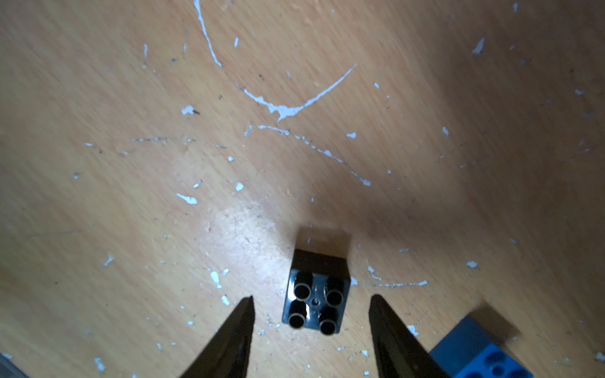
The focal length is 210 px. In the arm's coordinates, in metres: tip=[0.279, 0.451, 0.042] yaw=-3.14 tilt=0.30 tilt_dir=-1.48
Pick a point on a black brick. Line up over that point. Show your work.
Black brick: pixel (316, 291)
Where the gripper would land: (307, 296)
Gap right in the image ≈ 0.004 m
Gap up in the image ≈ -0.001 m
Image right, in the arm's axes = (cos(yaw), sin(yaw)) = (cos(-3.14), sin(-3.14)) = (-1.000, -0.002)
Image up, in the arm's axes = (-sin(yaw), cos(yaw)) = (0.002, -1.000)
Move = gap right × image right + gap up × image up = 0.004 × (-1.000, -0.002) + (-0.001) × (0.002, -1.000) = (-0.004, 0.001) m
Target = tip + move = (0.279, 0.451) + (-0.004, 0.001) = (0.275, 0.452) m
Length of the move = √((-0.004)² + 0.001²) = 0.004 m
Lined up before the move (within 0.02 m)? 0.004 < 0.02, so yes
